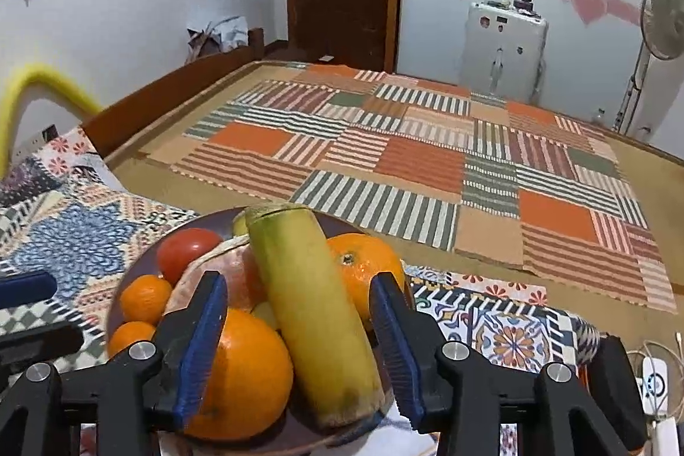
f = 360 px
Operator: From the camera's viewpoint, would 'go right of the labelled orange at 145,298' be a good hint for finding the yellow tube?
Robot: no
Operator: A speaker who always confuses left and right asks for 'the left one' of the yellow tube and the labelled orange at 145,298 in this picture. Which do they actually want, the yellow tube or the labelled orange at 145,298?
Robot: the labelled orange
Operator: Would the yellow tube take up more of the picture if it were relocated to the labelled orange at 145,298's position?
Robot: yes
